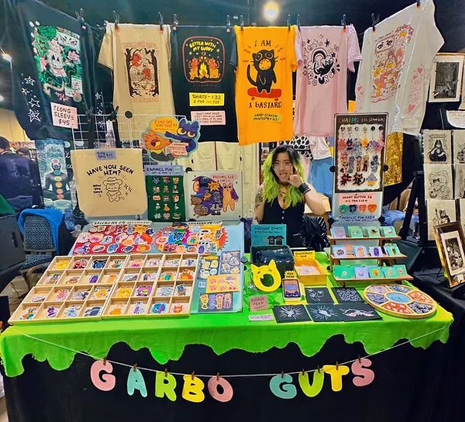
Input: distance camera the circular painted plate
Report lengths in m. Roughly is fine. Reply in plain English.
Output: Depth: 1.4 m.
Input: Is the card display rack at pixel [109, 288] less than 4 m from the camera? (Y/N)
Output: Y
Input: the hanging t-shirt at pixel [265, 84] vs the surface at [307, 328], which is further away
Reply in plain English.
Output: The hanging t-shirt at pixel [265, 84] lies farther out.
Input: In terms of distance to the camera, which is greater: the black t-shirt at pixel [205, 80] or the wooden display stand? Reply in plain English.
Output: It's the black t-shirt.
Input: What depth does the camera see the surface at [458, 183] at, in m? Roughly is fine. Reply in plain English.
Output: Roughly 1.7 m.
